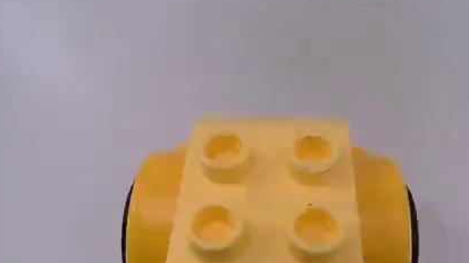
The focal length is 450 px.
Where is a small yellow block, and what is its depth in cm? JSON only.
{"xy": [264, 253], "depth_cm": 7.3}
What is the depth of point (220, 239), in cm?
7.4
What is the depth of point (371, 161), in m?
0.094
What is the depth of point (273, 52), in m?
0.167
